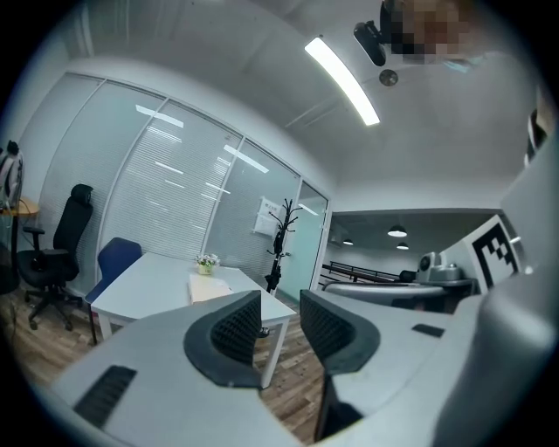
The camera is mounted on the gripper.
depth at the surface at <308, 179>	222 cm.
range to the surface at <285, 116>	191 cm.
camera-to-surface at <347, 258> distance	605 cm.
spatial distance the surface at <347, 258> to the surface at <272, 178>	597 cm.
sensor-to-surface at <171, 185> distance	105 cm.
